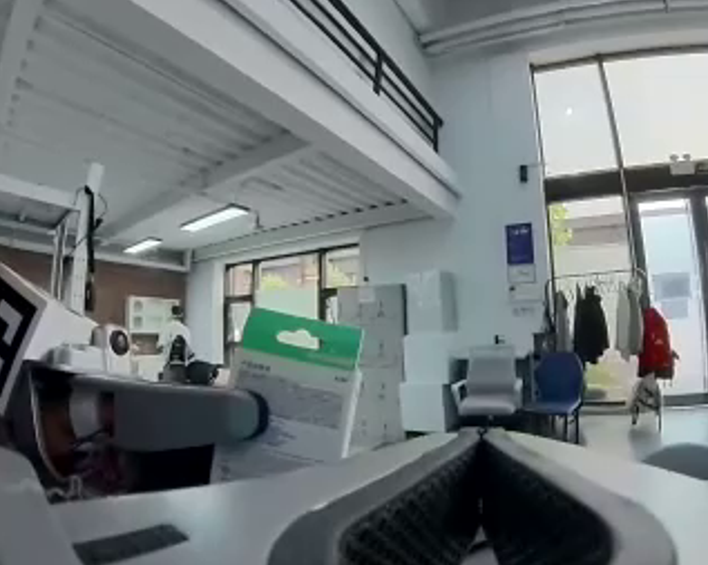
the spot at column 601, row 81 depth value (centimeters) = 304.6
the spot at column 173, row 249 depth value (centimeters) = 647.9
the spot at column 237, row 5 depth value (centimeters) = 154.9
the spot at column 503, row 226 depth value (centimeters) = 341.3
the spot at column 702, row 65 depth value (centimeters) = 221.5
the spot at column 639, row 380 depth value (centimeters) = 230.4
